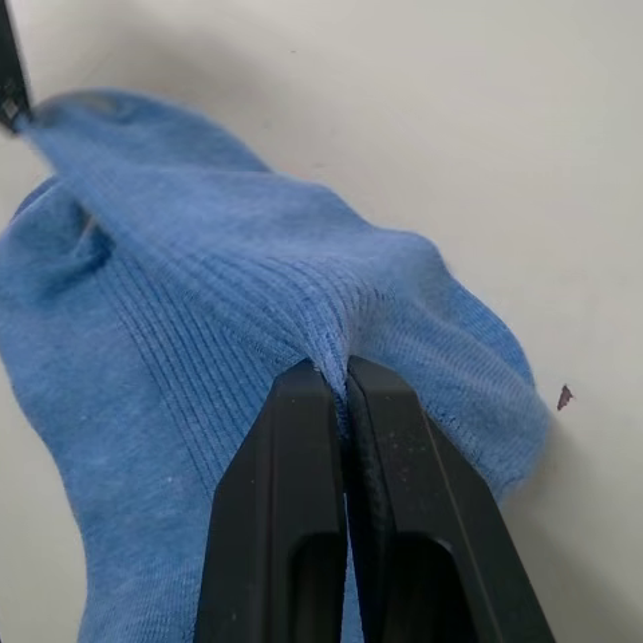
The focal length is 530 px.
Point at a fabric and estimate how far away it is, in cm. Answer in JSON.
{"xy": [170, 273], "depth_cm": 13.0}
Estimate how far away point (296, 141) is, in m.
0.202
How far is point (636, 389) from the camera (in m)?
0.133
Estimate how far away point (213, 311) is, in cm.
11.8
